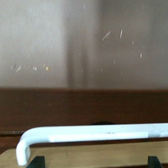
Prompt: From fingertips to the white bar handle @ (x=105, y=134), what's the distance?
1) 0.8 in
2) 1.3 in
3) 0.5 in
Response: 2

